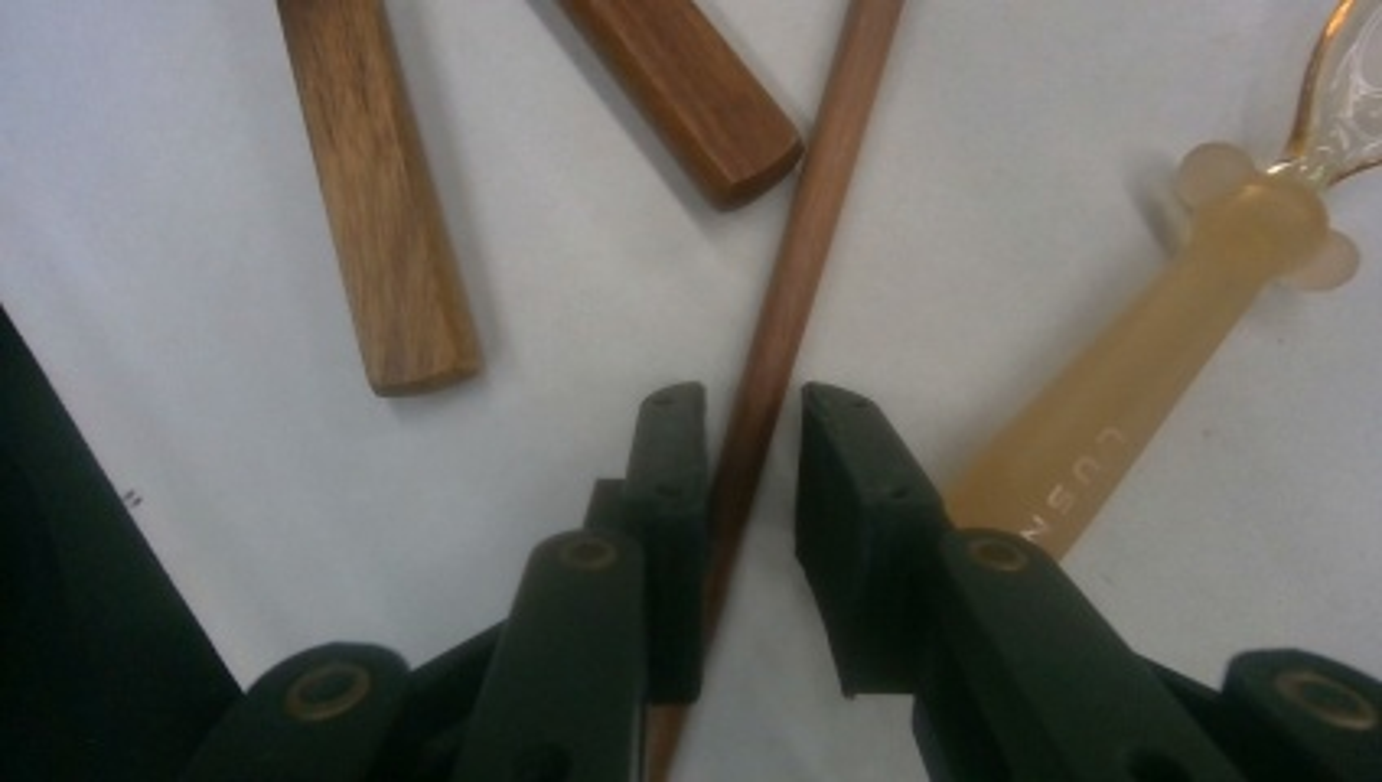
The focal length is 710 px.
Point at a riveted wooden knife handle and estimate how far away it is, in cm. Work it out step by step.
Pixel: (415, 330)
Opposite edges: (327, 202), (428, 177)
Apparent span = sqrt((428 - 327)^2 + (202 - 177)^2) = 104 px
Real span: about 1.5 cm
Depth = focal length * real span / apparent span = 710 * 1.5 / 104 = 10.2 cm
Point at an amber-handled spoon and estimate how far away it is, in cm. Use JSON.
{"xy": [1044, 477], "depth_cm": 9.5}
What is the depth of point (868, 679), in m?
0.073
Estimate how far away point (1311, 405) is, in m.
0.108
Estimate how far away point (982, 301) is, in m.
0.110
